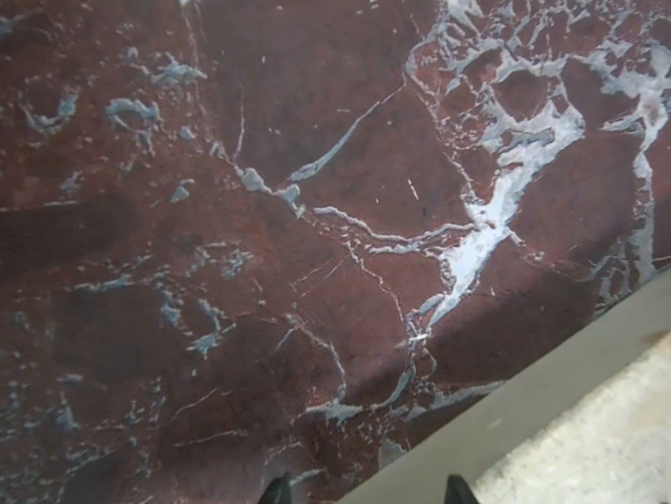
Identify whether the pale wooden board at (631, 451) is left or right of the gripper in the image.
Right

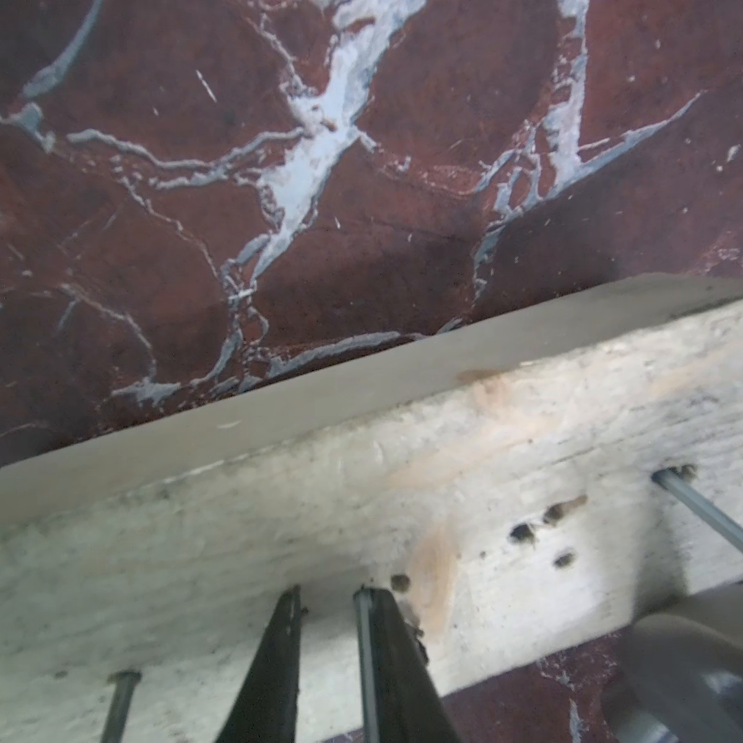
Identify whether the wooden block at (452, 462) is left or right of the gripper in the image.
Right

